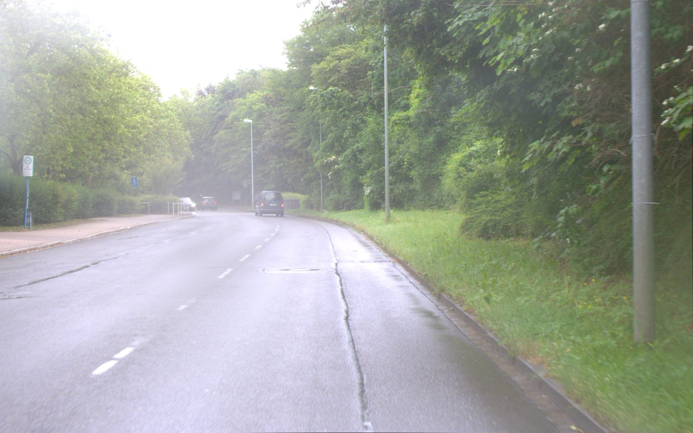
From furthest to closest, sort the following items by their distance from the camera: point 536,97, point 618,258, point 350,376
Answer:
point 536,97 → point 618,258 → point 350,376

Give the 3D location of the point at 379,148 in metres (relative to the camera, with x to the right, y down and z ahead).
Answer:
(2.16, -3.88, 76.32)

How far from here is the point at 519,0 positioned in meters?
13.4

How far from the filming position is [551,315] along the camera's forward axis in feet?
40.3

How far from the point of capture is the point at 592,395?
8292mm

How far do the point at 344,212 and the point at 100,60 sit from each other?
21.7 meters

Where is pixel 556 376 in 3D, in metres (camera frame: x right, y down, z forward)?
(1.64, 1.26, 9.57)

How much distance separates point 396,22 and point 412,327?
6495mm

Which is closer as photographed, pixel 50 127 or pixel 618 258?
pixel 618 258

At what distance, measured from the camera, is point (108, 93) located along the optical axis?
60259 millimetres

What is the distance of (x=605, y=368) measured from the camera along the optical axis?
29.3ft

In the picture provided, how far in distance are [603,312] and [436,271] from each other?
8.05 metres

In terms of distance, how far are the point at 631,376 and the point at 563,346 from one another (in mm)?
2232

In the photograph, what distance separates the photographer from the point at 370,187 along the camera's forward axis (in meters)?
78.3

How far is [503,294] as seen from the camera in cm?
1464

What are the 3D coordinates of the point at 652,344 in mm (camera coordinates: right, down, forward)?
(2381, 1018, 9554)

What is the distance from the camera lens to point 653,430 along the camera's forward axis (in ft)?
22.5

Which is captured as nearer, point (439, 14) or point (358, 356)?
point (358, 356)

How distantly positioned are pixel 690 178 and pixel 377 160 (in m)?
55.1

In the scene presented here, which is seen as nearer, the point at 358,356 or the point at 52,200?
the point at 358,356

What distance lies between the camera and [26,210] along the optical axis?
5885cm

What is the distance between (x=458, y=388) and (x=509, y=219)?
18365mm

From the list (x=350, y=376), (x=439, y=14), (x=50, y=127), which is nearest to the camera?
(x=350, y=376)
